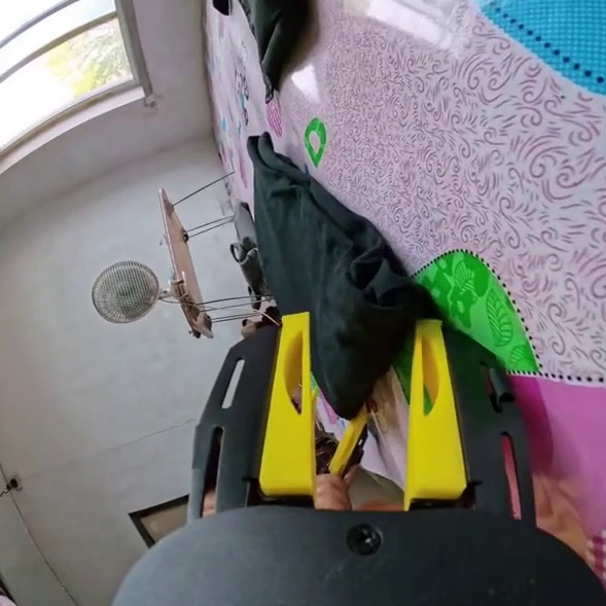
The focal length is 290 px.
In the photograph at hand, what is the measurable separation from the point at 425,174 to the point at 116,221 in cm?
191.3

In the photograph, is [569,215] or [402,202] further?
[402,202]

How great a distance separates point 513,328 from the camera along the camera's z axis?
77 mm

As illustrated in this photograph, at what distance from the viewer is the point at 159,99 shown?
1345 mm

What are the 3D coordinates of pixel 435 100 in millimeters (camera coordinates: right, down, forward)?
(42, -71, 78)

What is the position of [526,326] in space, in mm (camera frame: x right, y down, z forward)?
(68, 7, 70)

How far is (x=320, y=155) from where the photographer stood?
0.194 m

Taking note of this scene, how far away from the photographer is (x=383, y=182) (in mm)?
138

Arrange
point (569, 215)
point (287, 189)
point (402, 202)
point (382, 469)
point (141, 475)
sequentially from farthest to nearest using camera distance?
point (141, 475)
point (382, 469)
point (287, 189)
point (402, 202)
point (569, 215)

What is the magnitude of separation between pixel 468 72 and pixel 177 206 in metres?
1.877

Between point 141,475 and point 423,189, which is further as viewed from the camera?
point 141,475

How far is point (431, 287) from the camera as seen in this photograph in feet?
0.418

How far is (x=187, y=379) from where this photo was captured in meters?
1.395

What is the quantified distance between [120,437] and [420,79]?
5.677ft

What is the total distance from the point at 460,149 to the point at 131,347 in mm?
1650

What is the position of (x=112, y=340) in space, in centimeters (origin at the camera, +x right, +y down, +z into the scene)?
(-102.8, 18.2, 138.3)

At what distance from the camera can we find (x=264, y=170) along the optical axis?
0.261 meters

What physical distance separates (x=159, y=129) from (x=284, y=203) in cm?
187.1

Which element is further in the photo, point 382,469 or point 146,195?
point 146,195

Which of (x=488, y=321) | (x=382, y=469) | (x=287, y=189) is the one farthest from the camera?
(x=382, y=469)

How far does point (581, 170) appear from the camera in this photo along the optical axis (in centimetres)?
4.0

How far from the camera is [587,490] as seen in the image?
4.8cm
